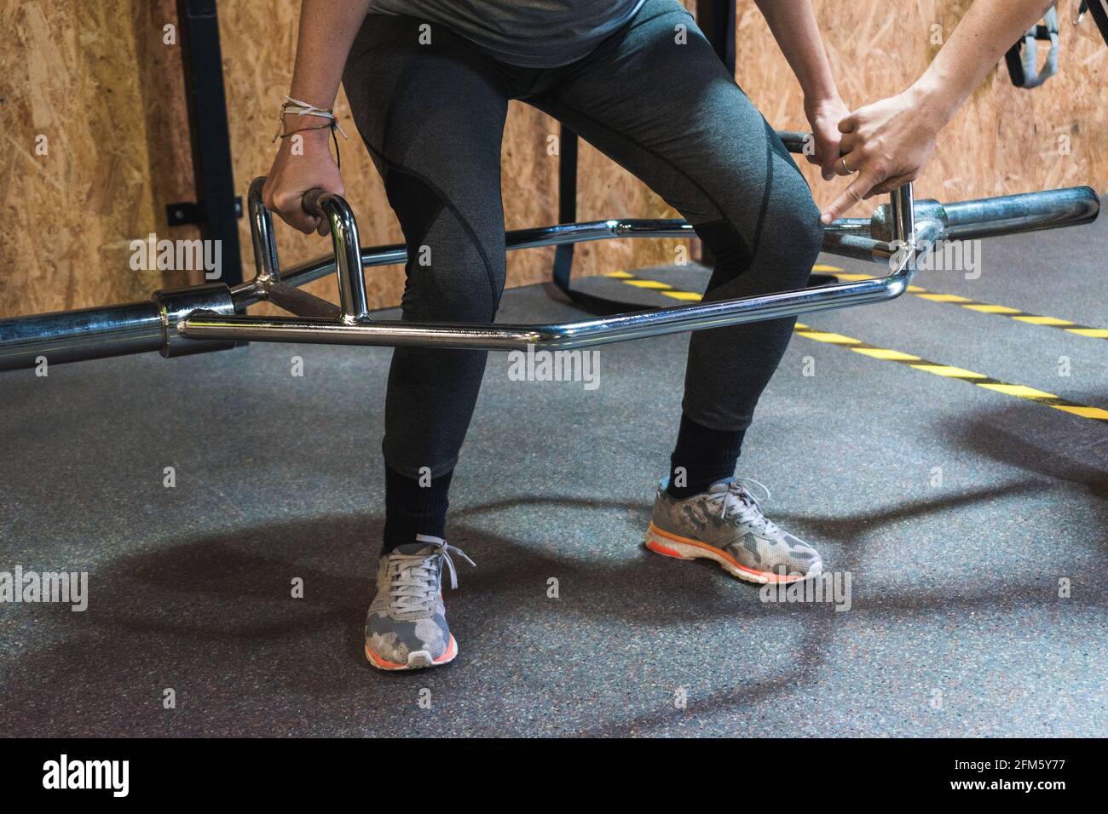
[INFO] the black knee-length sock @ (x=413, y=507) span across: 8cm
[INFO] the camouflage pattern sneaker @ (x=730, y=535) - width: 10cm
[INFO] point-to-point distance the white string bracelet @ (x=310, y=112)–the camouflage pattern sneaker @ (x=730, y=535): 71cm
